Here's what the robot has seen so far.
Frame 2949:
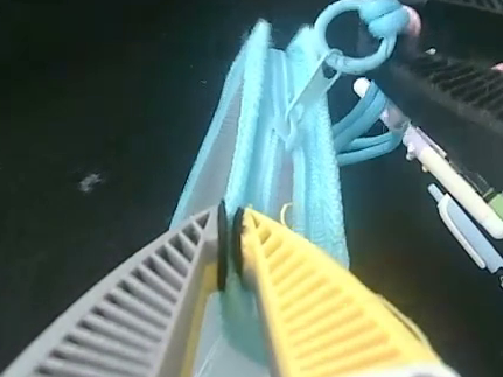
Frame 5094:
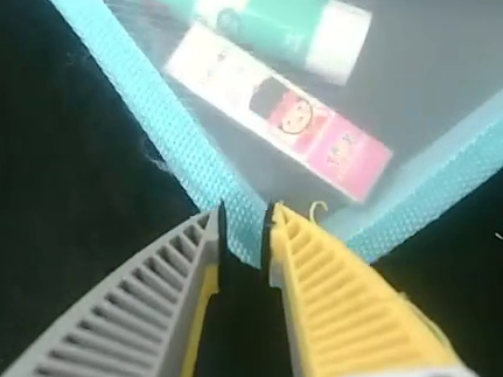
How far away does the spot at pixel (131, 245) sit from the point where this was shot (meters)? Approx. 0.177 metres.
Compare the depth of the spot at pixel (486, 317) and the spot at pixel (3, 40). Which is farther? The spot at pixel (3, 40).
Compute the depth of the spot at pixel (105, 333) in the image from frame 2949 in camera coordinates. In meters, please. Approx. 0.096 metres.
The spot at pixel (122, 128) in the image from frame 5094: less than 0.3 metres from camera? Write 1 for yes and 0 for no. 1
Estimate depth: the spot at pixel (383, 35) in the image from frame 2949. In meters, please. Approx. 0.203 metres.
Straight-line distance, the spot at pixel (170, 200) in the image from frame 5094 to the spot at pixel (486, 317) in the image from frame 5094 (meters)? Approx. 0.104 metres.
